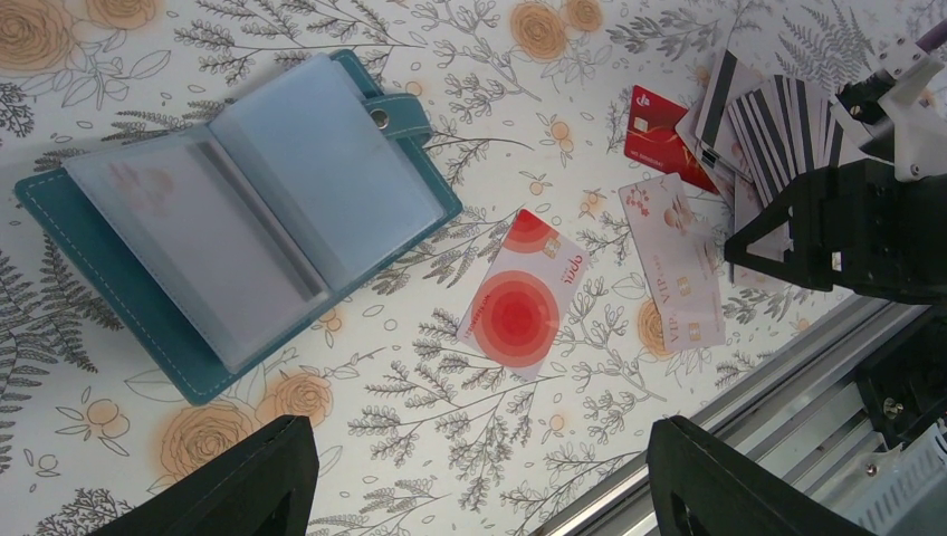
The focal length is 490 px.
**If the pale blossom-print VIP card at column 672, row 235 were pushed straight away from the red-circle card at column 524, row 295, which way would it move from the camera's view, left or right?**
right

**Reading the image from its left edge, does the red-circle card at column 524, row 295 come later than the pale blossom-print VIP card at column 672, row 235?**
no

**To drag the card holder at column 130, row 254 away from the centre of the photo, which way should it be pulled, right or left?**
left

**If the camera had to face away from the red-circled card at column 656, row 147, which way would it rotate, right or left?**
left

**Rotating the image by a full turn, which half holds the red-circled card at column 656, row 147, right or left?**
right

